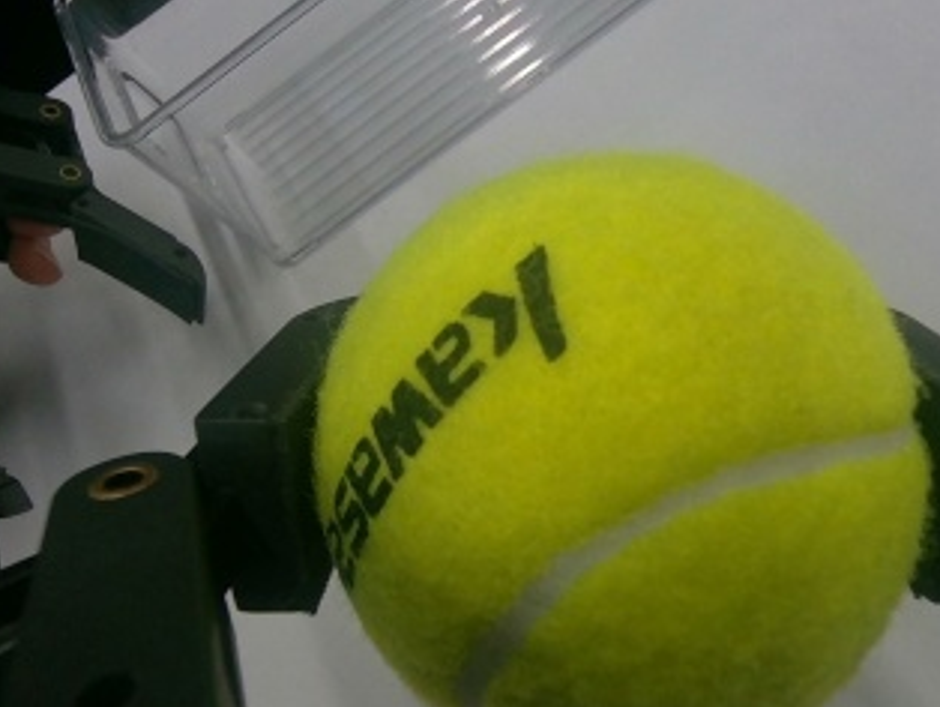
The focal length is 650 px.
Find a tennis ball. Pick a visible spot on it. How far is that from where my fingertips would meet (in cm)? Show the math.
Where the fingertips would meet: pixel (597, 403), depth: about 11.2 cm
Tennis ball: pixel (621, 453), depth: about 5.3 cm
Forward = object depth - fingertip depth = 5.3 - 11.2 = -5.9 cm
Right of the fingertips: about -0.3 cm
Down from the fingertips: about 0.0 cm
Distance = sqrt(forward^2 + right^2 + down^2) = sqrt((-5.9)^2 + (-0.3)^2 + 0.0^2) = 5.9 cm
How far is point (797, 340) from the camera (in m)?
0.06
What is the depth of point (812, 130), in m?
0.20
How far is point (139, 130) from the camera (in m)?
0.18
